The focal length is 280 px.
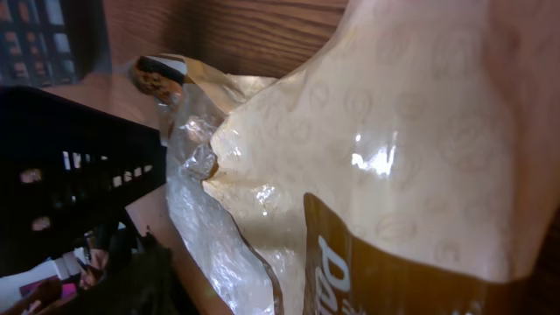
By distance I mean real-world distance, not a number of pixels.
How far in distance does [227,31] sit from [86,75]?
32.1 cm

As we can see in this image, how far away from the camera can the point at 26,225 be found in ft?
0.365

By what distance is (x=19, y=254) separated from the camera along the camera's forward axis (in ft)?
0.363

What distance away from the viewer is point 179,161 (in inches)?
5.36

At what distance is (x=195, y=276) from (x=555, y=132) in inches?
12.45

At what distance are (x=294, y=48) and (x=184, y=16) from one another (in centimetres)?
11.4

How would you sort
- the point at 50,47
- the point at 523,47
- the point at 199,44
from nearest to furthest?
the point at 523,47
the point at 199,44
the point at 50,47

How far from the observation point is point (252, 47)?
14.5 centimetres

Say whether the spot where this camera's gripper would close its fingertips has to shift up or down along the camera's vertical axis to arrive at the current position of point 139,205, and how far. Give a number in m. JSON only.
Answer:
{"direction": "down", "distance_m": 0.044}

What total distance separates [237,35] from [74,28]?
306 millimetres

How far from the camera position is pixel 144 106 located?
1.018ft

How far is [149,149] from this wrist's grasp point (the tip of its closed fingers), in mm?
93

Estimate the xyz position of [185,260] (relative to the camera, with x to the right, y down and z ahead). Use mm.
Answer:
(-105, 118, 321)

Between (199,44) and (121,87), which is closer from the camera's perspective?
(199,44)

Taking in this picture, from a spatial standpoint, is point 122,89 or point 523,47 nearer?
point 523,47

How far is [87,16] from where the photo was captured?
1.140 feet

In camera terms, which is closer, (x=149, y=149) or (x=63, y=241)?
(x=63, y=241)

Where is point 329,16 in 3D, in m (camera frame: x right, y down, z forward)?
(0.020, -0.053, 0.106)

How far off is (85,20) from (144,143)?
12.13 inches

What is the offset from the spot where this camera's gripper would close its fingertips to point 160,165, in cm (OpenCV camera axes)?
(-6.3, -3.0, 5.8)

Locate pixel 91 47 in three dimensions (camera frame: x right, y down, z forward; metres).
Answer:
(-0.240, -0.140, 0.362)

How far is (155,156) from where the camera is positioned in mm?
150

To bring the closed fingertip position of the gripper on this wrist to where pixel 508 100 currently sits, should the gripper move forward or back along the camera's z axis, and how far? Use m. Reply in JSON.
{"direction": "back", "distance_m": 0.037}

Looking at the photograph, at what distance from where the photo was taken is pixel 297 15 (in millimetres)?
118

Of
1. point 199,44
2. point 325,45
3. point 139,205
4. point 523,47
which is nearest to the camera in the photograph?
point 523,47

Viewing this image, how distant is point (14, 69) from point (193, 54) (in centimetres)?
26.9

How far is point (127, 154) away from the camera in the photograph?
5.46 inches
